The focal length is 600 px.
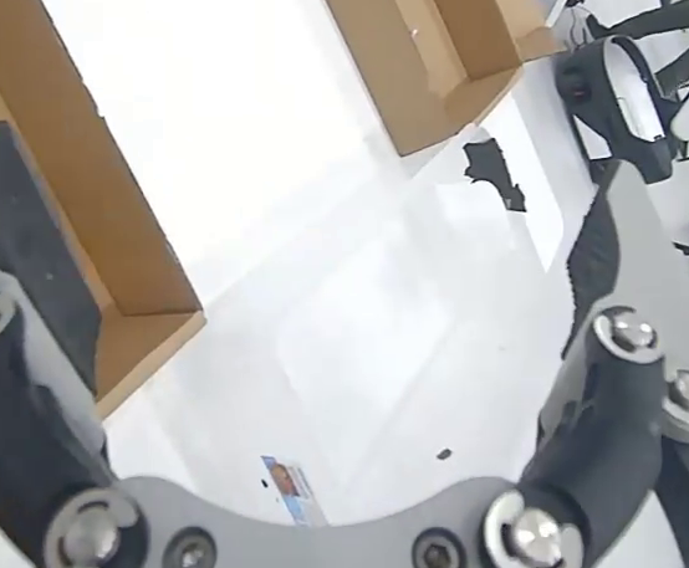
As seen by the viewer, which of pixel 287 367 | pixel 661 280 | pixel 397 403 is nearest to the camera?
pixel 661 280

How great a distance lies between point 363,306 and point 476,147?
159 millimetres

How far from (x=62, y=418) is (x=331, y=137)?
1.420 feet

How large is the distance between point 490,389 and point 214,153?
380 mm

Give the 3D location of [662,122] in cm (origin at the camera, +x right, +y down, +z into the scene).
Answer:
(132.2, -65.9, 245.7)

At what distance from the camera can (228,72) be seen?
1.341ft

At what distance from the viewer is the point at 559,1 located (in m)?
2.69

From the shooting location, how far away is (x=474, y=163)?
493 mm

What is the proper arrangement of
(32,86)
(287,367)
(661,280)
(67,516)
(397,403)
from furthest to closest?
1. (397,403)
2. (287,367)
3. (32,86)
4. (661,280)
5. (67,516)

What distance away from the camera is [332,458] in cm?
45.3

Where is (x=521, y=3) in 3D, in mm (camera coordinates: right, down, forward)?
(228, -350, 710)

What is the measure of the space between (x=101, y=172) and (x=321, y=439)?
0.25m

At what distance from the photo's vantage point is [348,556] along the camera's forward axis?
0.218 feet

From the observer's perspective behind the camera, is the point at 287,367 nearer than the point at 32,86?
No

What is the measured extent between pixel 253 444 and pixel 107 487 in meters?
0.34

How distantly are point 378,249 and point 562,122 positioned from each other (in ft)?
8.10

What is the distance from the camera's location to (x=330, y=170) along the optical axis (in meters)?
0.48

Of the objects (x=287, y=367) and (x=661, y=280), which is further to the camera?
(x=287, y=367)

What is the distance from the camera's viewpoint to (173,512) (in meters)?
0.07

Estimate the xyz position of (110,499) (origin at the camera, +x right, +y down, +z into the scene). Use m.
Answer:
(-0.025, 0.022, 0.067)

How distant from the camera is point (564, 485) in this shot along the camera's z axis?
0.07 metres

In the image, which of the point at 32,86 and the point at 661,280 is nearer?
the point at 661,280

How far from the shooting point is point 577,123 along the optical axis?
2699 millimetres
